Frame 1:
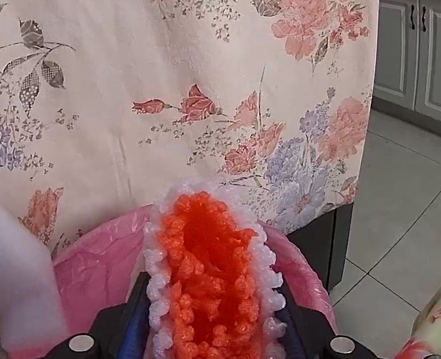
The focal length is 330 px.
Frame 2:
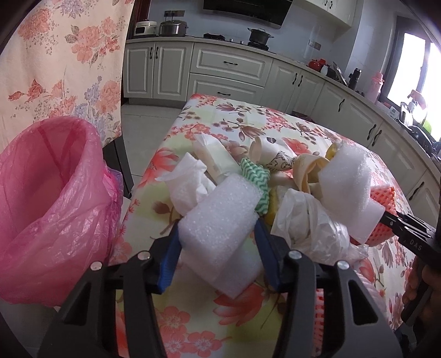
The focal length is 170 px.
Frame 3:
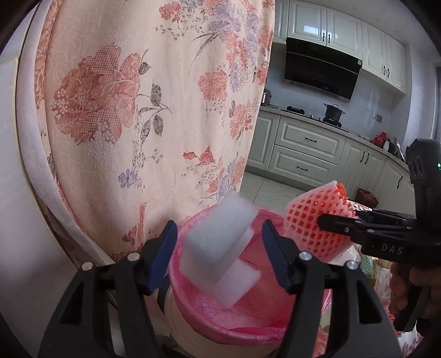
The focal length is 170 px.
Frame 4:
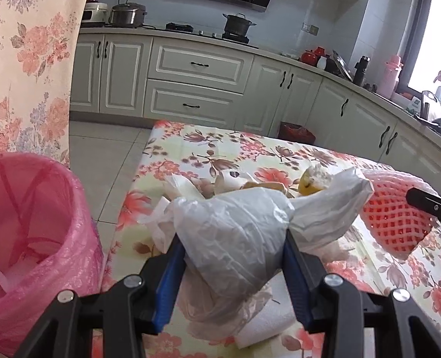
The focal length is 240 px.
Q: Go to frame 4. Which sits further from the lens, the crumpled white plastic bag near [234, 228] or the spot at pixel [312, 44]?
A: spot at pixel [312, 44]
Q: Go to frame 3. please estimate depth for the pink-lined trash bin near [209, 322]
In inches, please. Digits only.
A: 5.0
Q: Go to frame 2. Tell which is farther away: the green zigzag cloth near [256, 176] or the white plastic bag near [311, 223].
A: green zigzag cloth
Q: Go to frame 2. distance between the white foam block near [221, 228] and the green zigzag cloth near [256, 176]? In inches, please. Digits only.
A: 3.9
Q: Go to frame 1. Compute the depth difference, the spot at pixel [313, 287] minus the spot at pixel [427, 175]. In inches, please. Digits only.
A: -42.6
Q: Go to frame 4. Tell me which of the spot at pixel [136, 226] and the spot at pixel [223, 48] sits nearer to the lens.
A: spot at pixel [136, 226]
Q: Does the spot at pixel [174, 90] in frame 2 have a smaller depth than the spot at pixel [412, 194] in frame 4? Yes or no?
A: no
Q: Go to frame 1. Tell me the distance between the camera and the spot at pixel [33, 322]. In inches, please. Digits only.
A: 6.4
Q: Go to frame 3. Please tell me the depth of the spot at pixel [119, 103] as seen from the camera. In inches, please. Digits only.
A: 4.9
